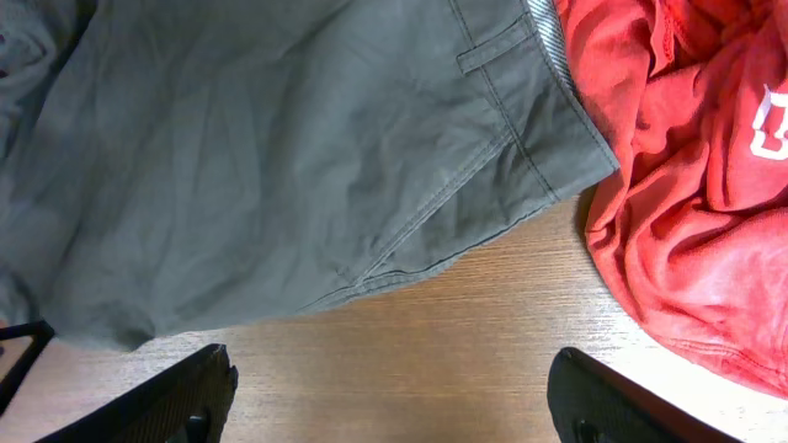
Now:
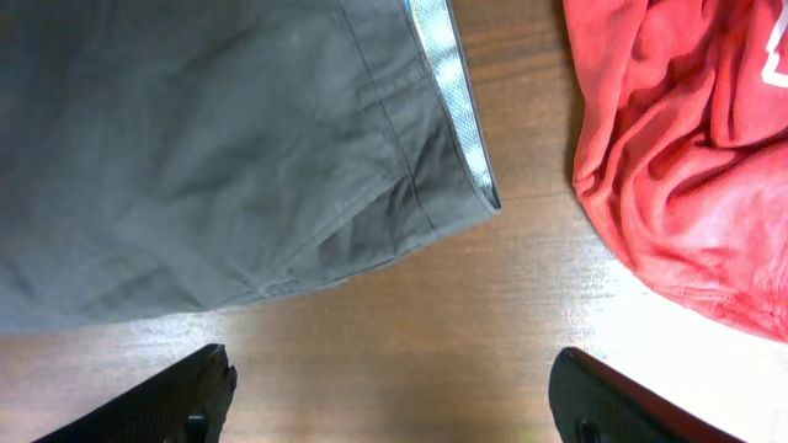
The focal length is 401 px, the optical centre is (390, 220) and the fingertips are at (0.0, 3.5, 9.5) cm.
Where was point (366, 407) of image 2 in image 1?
out of view
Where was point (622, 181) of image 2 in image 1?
[628, 238]
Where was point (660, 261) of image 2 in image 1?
[666, 315]
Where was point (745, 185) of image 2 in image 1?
[743, 246]
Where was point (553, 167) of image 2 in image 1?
[562, 223]
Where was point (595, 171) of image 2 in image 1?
[607, 224]
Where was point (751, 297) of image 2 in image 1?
[756, 353]
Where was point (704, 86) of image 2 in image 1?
[701, 156]
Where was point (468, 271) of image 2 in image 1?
[477, 320]
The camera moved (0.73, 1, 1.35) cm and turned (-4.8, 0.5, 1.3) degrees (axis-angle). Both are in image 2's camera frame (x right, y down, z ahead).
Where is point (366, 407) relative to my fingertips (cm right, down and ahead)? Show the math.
Match in image 1: out of view, so can't triangulate
Depth by eye ≈ 32.4 cm
Right of the camera ≈ -2.0 cm
Down from the camera ≈ 15.3 cm
Offset = (right, down, depth) - fingertips = (-2.0, 15.3, 32.4) - (0.0, 3.5, 9.5) = (-2.0, 11.8, 22.9) cm
Would the fingertips close on that exact spot? no
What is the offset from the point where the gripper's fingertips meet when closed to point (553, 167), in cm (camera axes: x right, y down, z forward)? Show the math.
Match in image 1: (562, 223)
Lens distortion: small
Without the rotation = (562, 223) rotated by (4.8, -0.5, -1.3) degrees = (558, 186)
Shift in y = 186 - 167 = 19 px
Pixels from centre = 186 - 220 = -34 px
Depth = (focal length · move down - pixels from centre · move ahead) / shift = (401 · 1 - (-34) · 1.35) / 19 = (401 - (-45.9)) / 19 = 446.9 / 19 = 23.5 cm
Right of the camera = (x - centre x) · depth / focal length = (553 - 390) · 23.5 / 401 = 9.6 cm
Down from the camera = (y - centre y) · depth / focal length = (167 - 220) · 23.5 / 401 = -3.1 cm
Offset = (right, down, depth) - fingertips = (9.6, -3.1, 23.5) - (0.0, 3.5, 9.5) = (9.6, -6.6, 14.0) cm
Would the fingertips close on that exact spot? no
